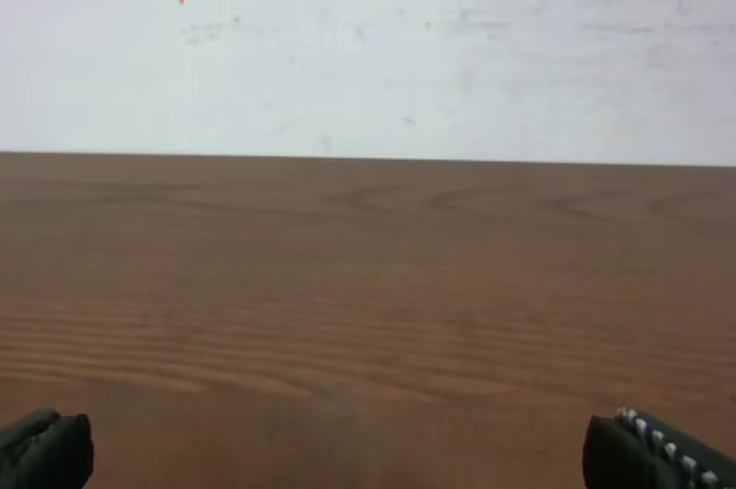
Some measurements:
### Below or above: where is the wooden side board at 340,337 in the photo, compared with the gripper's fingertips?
above

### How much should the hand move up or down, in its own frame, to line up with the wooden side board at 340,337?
5.5 in down

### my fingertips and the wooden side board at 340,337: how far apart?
10.6 in

